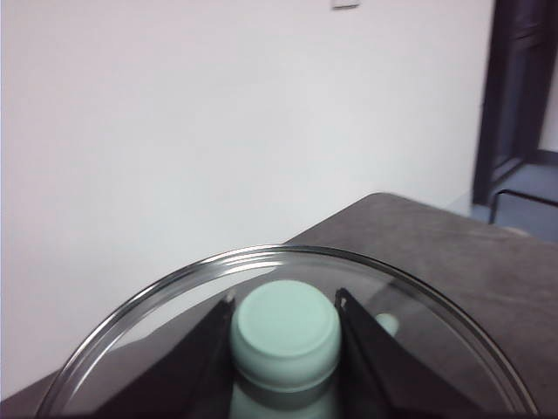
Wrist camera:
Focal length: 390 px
> At what distance from the camera does the spot at (289,51) appear? (in centimeters)
75.7 cm
> Locate the lid and estimate the distance from the camera (centimeters).
(156,300), 16.2 cm
